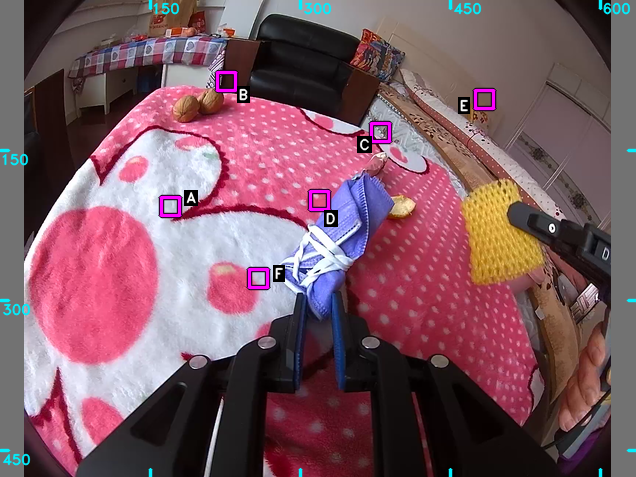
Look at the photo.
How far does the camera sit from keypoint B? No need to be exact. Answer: 38 inches.
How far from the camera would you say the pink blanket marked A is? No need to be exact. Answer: 5 inches.
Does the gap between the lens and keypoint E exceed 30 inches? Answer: Yes.
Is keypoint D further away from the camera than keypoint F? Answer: Yes.
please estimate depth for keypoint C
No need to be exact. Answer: 44 inches.
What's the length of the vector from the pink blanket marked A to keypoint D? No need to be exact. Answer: 5 inches.
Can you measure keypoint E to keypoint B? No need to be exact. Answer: 97 inches.
